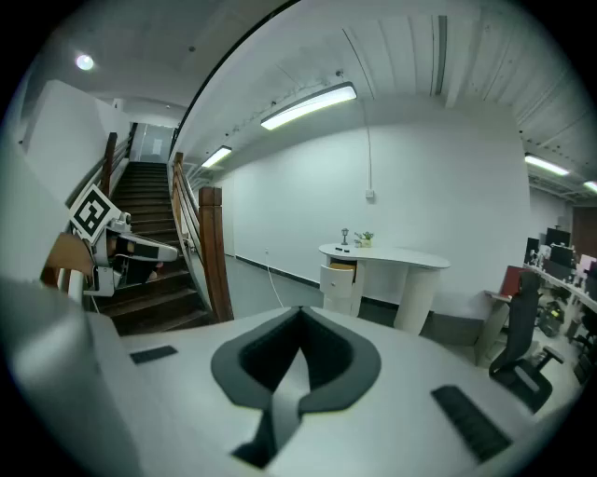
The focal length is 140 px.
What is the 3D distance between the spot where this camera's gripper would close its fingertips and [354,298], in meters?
1.426

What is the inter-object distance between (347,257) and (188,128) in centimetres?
314.3

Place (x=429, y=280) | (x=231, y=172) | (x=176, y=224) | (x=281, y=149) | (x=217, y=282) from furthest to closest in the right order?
(x=231, y=172)
(x=281, y=149)
(x=176, y=224)
(x=217, y=282)
(x=429, y=280)

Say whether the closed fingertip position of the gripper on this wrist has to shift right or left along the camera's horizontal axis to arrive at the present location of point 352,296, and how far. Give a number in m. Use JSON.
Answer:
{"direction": "right", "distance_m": 0.494}

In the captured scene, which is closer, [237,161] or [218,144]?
[218,144]

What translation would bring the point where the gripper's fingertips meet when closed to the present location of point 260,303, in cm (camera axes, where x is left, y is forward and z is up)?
(52.4, 156.6, -78.3)

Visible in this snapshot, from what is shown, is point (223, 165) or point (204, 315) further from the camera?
point (223, 165)

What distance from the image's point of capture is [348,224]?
1.717 metres

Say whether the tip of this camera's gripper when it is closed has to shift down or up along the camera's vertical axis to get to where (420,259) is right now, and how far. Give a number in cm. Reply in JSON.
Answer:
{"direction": "down", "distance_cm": 12.8}

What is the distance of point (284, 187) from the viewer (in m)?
2.253

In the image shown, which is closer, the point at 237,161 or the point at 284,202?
the point at 284,202

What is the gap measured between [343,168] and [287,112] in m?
0.957

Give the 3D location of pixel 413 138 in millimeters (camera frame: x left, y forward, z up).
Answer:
(-1230, 1117, 1104)

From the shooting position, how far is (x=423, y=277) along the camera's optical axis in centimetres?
91.9

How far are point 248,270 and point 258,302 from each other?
1155 millimetres

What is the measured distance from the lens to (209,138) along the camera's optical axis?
2158mm

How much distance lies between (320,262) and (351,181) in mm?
1179

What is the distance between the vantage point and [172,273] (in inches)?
50.02

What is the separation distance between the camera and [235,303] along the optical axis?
1.609m

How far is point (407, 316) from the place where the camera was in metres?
1.033

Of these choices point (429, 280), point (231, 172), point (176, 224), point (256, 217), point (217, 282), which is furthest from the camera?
point (231, 172)

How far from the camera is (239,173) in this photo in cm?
302.8

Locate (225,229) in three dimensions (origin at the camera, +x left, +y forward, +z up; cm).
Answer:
(215.9, 366.9, 23.6)

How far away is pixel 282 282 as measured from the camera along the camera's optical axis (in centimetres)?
227.1

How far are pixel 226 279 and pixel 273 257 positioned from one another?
1.423 m

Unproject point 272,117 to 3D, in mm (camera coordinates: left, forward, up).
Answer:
(356, 1386, 1459)

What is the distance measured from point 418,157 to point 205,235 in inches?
86.99
